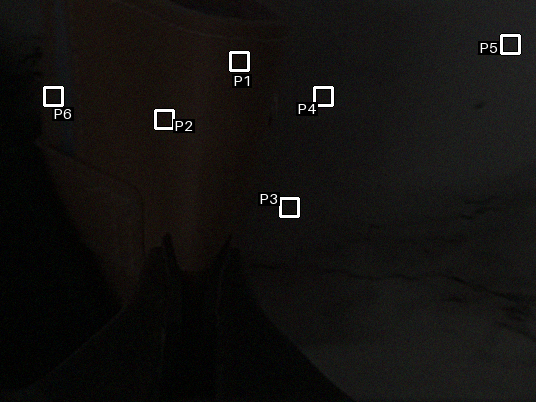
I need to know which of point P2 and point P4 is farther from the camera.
Point P4
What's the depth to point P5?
155mm
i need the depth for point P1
115mm
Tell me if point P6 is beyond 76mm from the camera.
Yes
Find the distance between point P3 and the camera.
183mm
